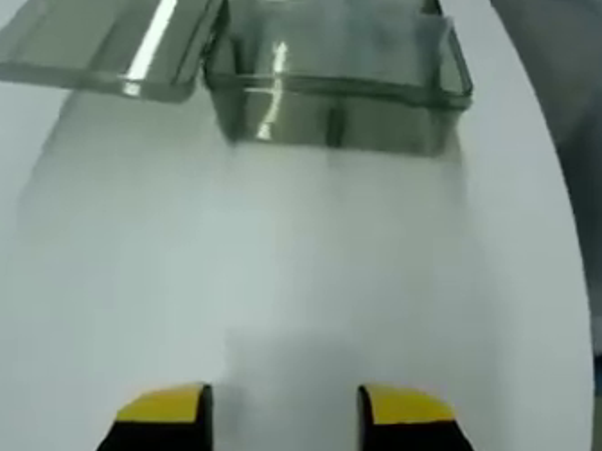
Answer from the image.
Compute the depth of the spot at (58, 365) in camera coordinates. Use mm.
About 139mm.
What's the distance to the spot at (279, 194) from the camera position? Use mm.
Roughly 178mm from the viewpoint.
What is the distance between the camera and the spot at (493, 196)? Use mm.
Roughly 181mm from the viewpoint.
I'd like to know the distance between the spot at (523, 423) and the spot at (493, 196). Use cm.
Around 11.3cm.
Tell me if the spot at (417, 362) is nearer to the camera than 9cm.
No
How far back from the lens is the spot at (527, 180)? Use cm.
About 18.6cm from the camera.
